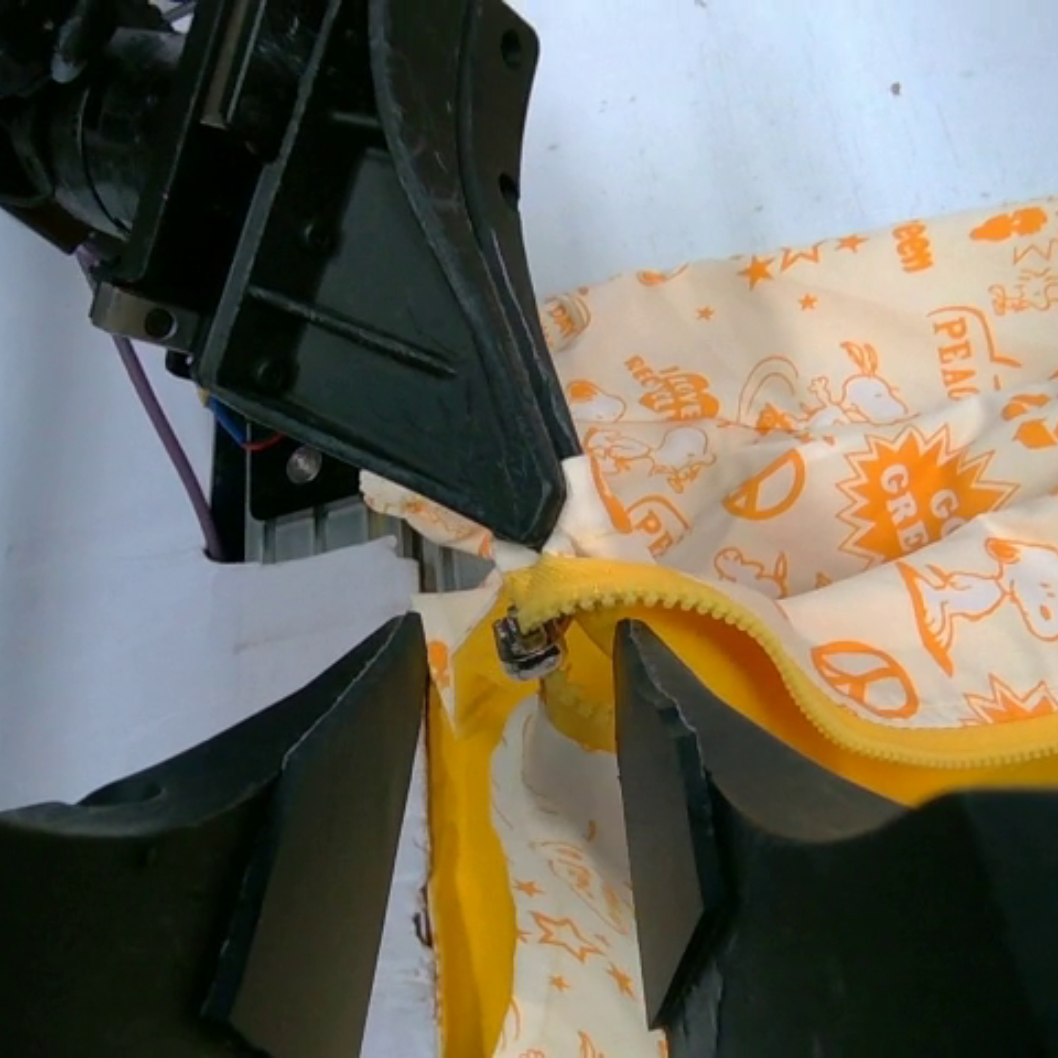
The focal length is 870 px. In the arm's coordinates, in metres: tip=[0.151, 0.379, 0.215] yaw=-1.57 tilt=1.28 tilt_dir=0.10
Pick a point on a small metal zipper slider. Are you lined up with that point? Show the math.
Small metal zipper slider: pixel (532, 655)
Going straight down, the gripper lands at: (558, 666)
Gap right in the picture ≈ -0.006 m
Gap up in the picture ≈ 0.003 m
Picture right, in the arm's axes = (cos(yaw), sin(yaw)) = (cos(-1.57), sin(-1.57)) = (0.001, -1.000)
Picture up, in the arm's axes = (-sin(yaw), cos(yaw)) = (1.000, 0.001)
Move = gap right × picture right + gap up × picture up = -0.006 × (0.001, -1.000) + 0.003 × (1.000, 0.001) = (0.003, 0.006) m
Goal = tip + move = (0.151, 0.379) + (0.003, 0.006) = (0.154, 0.385) m
Distance to move = √(0.003² + 0.006²) = 0.007 m
Lined up (within 0.02 m)? 0.007 < 0.02, so yes
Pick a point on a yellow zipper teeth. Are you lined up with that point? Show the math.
Yellow zipper teeth: pixel (565, 605)
Going straight down, the gripper lands at: (558, 666)
Gap right in the picture ≈ 0.006 m
Gap up in the picture ≈ 0.008 m
Picture right, in the arm's axes = (cos(yaw), sin(yaw)) = (cos(-1.57), sin(-1.57)) = (0.001, -1.000)
Picture up, in the arm's axes = (-sin(yaw), cos(yaw)) = (1.000, 0.001)
Move = gap right × picture right + gap up × picture up = 0.006 × (0.001, -1.000) + 0.008 × (1.000, 0.001) = (0.008, -0.006) m
Goal = tip + move = (0.151, 0.379) + (0.008, -0.006) = (0.159, 0.373) m
Distance to move = √(0.008² + (-0.006)²) = 0.010 m
Lined up (within 0.02 m)? 0.010 < 0.02, so yes
